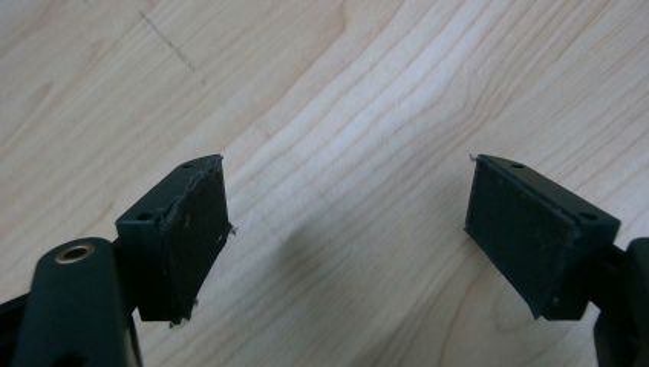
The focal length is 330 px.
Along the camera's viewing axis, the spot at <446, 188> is 0.113 m out.
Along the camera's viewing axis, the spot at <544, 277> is 0.071 m out.
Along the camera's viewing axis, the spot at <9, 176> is 0.165 m out.
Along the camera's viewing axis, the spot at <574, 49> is 0.119 m out.
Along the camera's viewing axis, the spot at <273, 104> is 0.141 m out.
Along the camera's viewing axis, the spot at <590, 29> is 0.120 m out.
